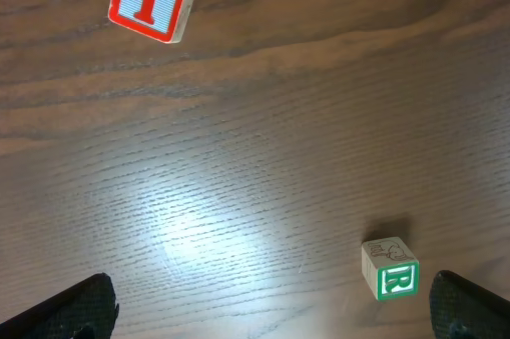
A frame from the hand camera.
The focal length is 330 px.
With respect to the gripper tips, the lateral displacement of the green-marked cube near (390, 269) is 3.3 inches right.
The green-marked cube near (390, 269) lies ahead of the gripper tips, along the gripper axis, by 4.1 inches.
